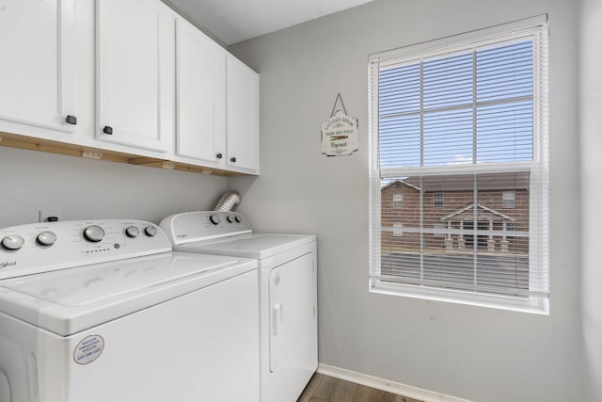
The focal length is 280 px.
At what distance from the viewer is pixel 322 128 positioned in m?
2.04

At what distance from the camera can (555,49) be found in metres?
1.47

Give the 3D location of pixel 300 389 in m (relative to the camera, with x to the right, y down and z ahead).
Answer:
(0.00, 1.18, 1.78)

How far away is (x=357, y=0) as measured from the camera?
190 cm

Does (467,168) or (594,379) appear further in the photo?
(467,168)

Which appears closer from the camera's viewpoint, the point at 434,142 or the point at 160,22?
the point at 160,22

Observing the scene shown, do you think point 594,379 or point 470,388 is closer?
point 594,379

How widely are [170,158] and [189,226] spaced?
0.44 metres

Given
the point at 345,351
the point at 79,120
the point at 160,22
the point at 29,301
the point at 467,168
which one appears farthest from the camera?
the point at 345,351

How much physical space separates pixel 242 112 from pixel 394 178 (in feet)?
3.83

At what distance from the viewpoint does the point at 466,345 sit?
166cm

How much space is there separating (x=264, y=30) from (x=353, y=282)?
200 cm

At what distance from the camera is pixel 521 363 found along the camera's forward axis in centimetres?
155

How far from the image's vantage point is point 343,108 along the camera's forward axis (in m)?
1.98

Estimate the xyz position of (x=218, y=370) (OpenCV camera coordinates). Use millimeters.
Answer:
(-317, 652, 1093)

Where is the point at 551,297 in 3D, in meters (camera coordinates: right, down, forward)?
(1.31, 0.51, 1.49)

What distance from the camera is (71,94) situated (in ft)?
3.59

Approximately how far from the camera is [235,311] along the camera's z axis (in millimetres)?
1193

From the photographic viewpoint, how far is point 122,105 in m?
1.26

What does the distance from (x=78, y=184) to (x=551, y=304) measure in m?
2.51

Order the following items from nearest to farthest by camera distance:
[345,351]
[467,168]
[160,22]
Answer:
[160,22] < [467,168] < [345,351]

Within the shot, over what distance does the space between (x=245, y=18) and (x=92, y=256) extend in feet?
6.00

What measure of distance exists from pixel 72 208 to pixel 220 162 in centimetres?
80
